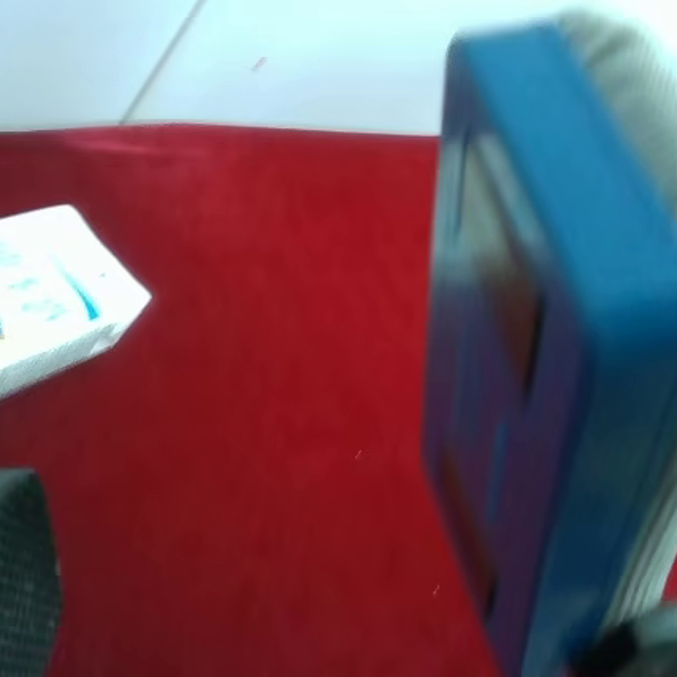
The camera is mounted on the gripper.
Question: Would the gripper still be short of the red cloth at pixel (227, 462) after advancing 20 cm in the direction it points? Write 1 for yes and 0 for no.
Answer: 1

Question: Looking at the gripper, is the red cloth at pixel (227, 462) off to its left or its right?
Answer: left

